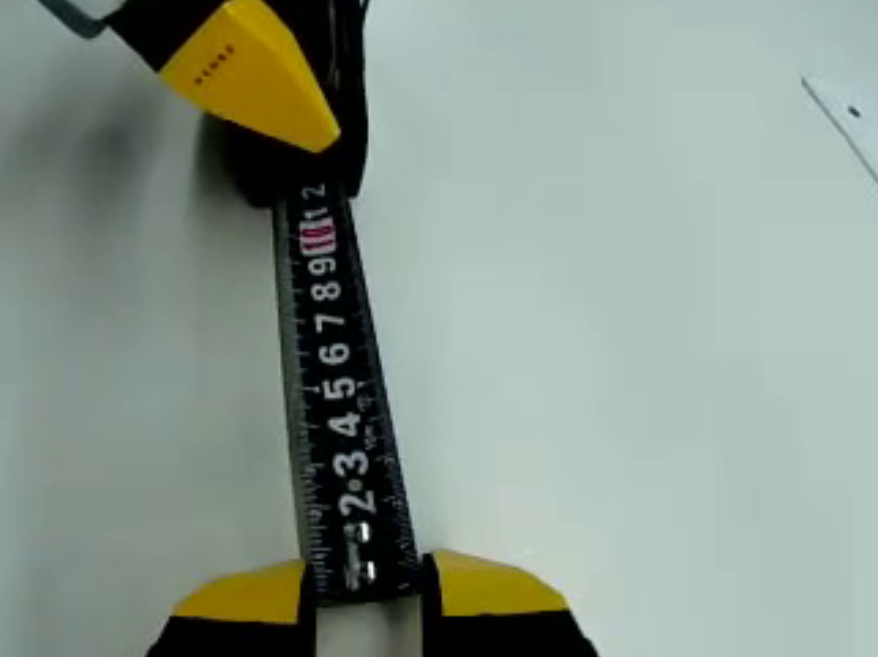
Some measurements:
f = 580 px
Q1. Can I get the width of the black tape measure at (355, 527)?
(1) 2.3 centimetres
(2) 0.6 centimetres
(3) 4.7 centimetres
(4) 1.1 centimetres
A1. 1

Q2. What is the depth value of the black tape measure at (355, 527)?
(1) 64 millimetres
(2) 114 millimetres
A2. 2

